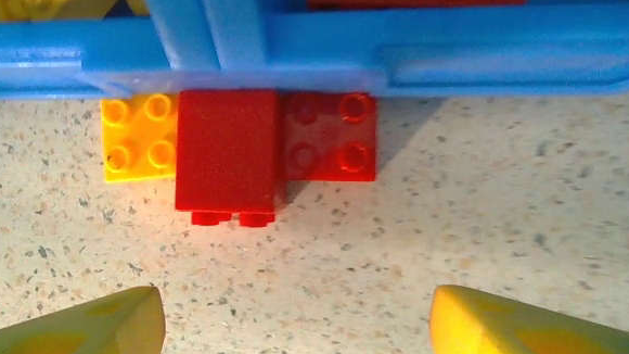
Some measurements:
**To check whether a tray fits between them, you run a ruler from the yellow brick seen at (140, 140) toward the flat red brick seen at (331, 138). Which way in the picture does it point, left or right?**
right

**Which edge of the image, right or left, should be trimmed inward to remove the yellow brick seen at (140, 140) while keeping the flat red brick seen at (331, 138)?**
left

